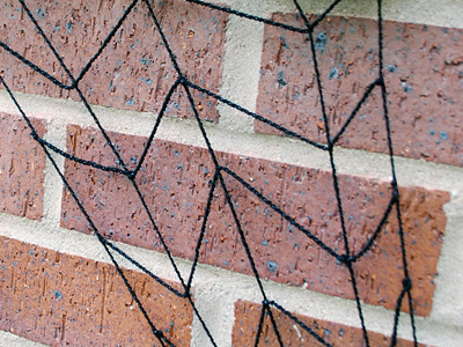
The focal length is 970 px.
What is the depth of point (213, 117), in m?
0.48
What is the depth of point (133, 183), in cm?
50.8
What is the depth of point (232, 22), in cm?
47.4
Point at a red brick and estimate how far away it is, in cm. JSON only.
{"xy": [277, 183], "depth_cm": 46.9}
